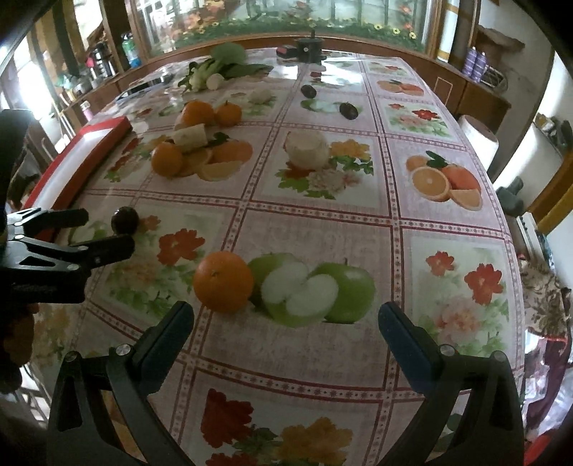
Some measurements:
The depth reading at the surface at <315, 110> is 24.9 cm.
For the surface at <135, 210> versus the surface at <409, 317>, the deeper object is the surface at <135, 210>.
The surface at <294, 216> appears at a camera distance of 16.6 cm.
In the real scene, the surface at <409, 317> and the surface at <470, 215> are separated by 11.6 cm, point to point.
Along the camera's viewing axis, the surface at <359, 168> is 18.9 cm out.
